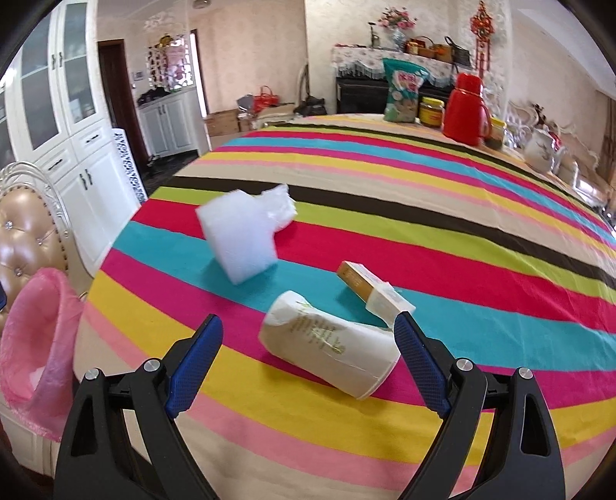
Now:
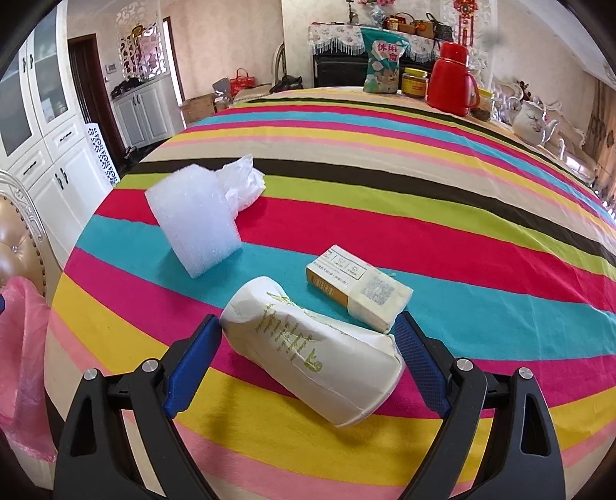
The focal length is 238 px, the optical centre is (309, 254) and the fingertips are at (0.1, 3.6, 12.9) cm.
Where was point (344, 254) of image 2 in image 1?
[363, 268]
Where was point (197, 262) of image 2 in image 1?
[240, 272]
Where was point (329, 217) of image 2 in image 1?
[350, 242]
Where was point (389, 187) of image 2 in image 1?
[402, 218]
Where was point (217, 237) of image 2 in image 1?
[258, 253]
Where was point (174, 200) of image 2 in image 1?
[225, 220]
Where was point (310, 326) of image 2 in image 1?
[334, 321]
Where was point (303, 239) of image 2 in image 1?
[328, 259]
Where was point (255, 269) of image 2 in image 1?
[289, 281]
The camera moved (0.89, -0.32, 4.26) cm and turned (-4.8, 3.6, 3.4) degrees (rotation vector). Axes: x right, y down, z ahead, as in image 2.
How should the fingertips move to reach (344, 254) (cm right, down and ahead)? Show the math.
Same point in image 1: (363, 268)
Lens distortion: small
Without the rotation = (363, 268) rotated by (4.8, -3.6, -3.4) degrees = (348, 245)
Disparity in y = 245 − 254 = -9 px, too small to triangulate
Depth ≈ 16.6 cm
Right of the camera = (x − centre x) × depth ÷ focal length = (344 − 309) × 16.6 ÷ 238 = 2.4 cm
Down from the camera = (y − centre y) × depth ÷ focal length = (254 − 254) × 16.6 ÷ 238 = 0.0 cm
Offset = (right, down, depth) − fingertips = (2.4, 0.0, 16.6) − (0.1, 3.6, 12.9) = (2.3, -3.6, 3.7) cm
Would the fingertips close on that exact spot? no
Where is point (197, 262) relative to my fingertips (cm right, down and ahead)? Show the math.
Same point in image 1: (240, 272)
Lens distortion: too large to triangulate
Depth ≈ 17.2 cm
Right of the camera ≈ -8.8 cm
Down from the camera ≈ 0.6 cm
Offset = (right, down, depth) − fingertips = (-8.8, 0.6, 17.2) − (0.1, 3.6, 12.9) = (-8.9, -3.0, 4.3) cm
Would the fingertips close on that exact spot? no
